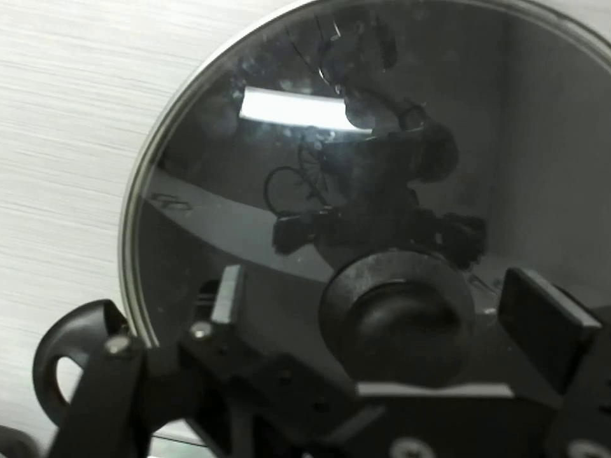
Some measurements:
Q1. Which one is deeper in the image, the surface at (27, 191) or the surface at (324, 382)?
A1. Probably the surface at (27, 191).

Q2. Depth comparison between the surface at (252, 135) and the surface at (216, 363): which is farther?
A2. The surface at (252, 135), I'd say.

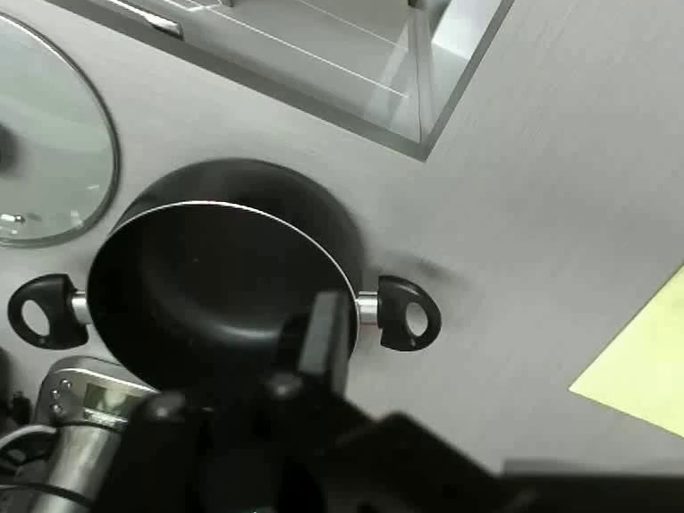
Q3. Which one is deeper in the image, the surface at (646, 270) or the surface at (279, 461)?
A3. Probably the surface at (646, 270).

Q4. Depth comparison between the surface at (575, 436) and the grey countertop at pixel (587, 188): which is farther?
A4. The surface at (575, 436), I'd say.

